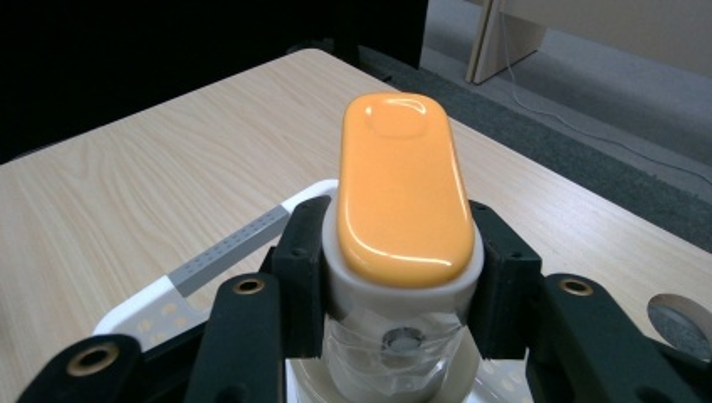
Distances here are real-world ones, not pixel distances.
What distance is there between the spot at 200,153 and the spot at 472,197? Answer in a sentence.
The real-world distance between the spot at 200,153 and the spot at 472,197 is approximately 288 mm.

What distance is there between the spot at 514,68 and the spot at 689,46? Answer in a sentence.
The real-world distance between the spot at 514,68 and the spot at 689,46 is approximately 717 mm.

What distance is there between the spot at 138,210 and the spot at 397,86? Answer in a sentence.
The real-world distance between the spot at 138,210 and the spot at 397,86 is approximately 1476 mm.

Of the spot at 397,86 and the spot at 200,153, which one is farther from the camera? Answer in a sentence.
Of the pair the spot at 200,153 and the spot at 397,86, the one farther out is the spot at 397,86.

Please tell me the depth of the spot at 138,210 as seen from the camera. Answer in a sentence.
Relative to the camera, the spot at 138,210 sits at a depth of 340 mm.

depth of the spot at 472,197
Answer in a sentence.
The distance from the camera to the spot at 472,197 is 352 mm.

